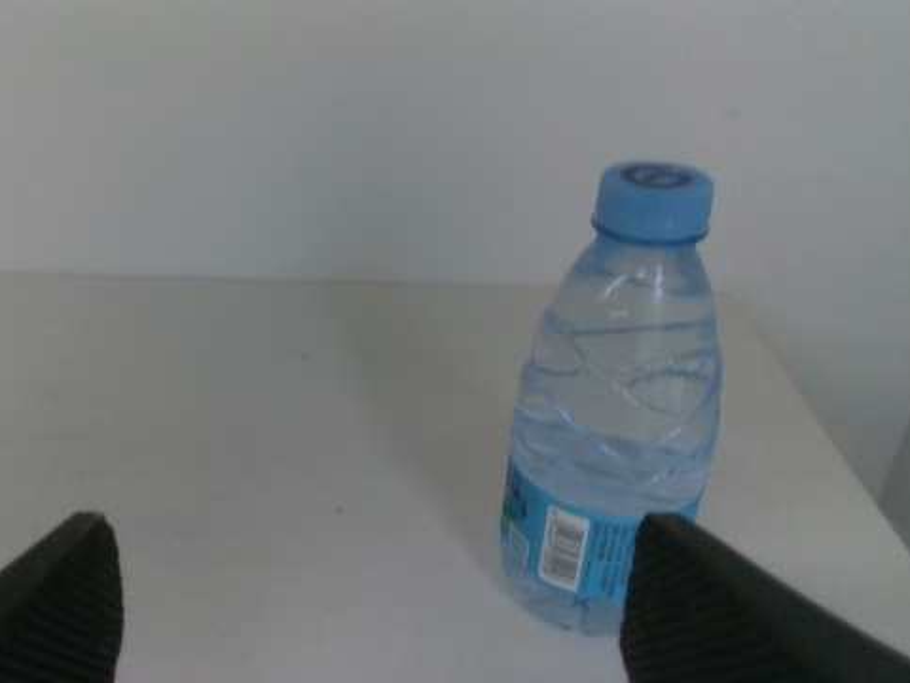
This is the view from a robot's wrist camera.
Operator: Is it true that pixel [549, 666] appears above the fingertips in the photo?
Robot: No
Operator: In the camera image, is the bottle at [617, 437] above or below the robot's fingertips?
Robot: Above
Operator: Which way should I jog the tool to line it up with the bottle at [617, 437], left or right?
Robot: Right
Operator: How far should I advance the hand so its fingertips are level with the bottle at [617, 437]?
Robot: 13.7 centimeters
